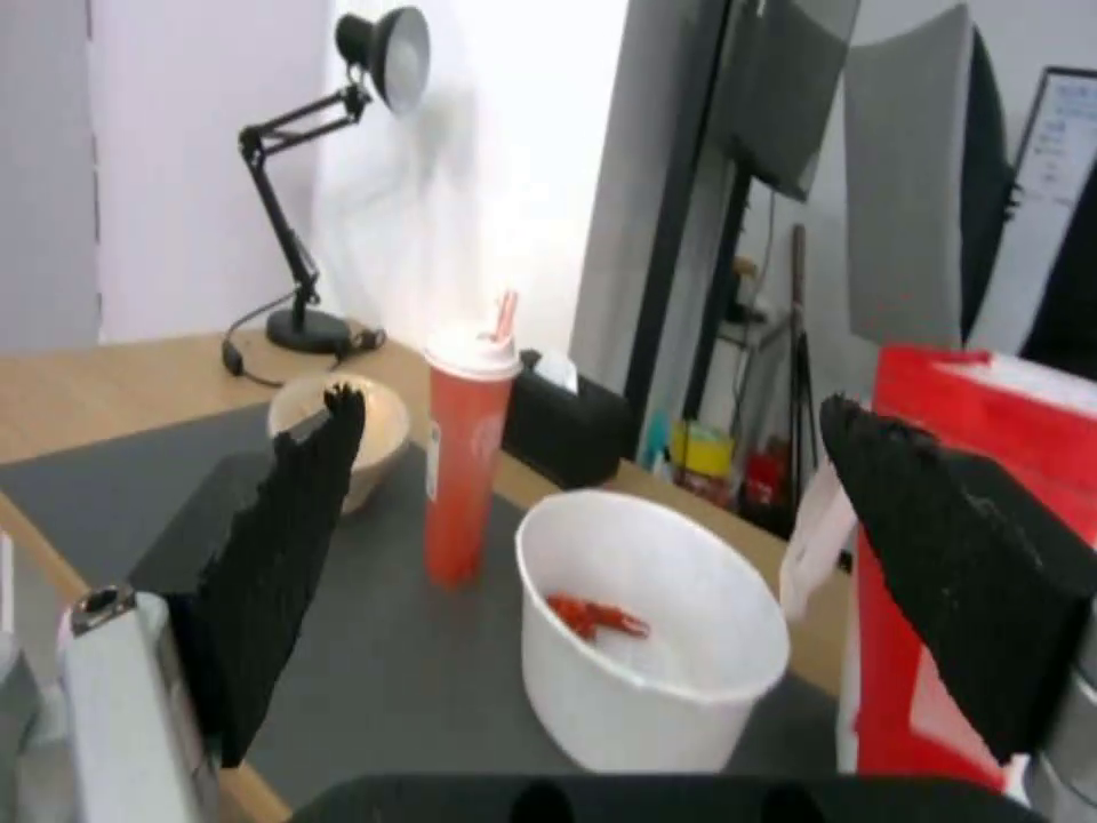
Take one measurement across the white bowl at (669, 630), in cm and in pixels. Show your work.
True span ≈ 21.9 cm
Edges: (522, 634), (785, 627)
Apparent span = sqrt((785 - 522)^2 + (634 - 627)^2) = 263 px
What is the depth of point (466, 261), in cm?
107.6
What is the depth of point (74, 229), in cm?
108.0
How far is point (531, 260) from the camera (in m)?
1.005
